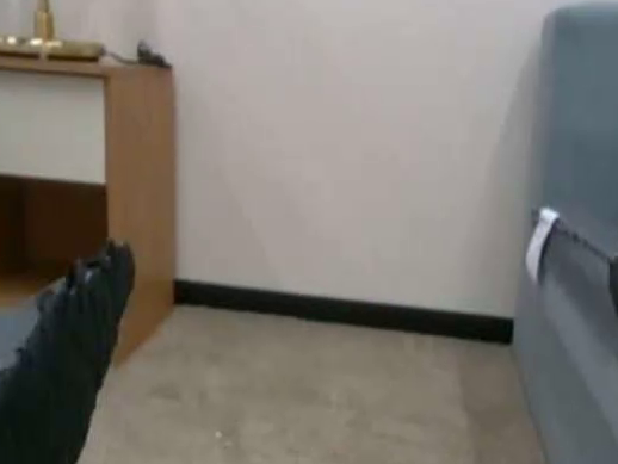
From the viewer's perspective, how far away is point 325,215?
55.01 inches

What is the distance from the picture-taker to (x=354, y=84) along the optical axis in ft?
4.426

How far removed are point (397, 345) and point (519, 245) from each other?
1.088ft

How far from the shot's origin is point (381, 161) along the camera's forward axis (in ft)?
4.463

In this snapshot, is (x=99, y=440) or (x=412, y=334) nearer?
(x=99, y=440)

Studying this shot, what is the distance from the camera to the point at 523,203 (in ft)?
4.332

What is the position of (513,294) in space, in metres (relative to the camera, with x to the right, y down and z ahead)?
(0.481, 0.111, 1.350)

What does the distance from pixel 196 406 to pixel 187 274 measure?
0.444 metres

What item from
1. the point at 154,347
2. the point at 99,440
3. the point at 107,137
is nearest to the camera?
the point at 99,440

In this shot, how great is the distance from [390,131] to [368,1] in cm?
22.3

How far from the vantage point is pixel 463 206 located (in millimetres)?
1344

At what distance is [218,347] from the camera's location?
1272 mm

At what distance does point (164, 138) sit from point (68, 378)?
1319mm

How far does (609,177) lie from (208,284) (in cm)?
92.2

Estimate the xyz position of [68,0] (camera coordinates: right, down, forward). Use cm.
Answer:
(-57.9, -41.7, 143.3)

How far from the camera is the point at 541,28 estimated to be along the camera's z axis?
1267 mm

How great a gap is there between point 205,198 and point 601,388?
992mm

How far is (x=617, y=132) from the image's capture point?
1.117 m

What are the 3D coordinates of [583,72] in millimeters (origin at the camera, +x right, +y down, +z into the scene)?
(538, -234, 1133)

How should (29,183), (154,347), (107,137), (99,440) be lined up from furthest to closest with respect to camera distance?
(29,183), (154,347), (107,137), (99,440)

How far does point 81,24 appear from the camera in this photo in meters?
1.435

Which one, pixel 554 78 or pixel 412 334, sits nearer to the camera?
pixel 554 78
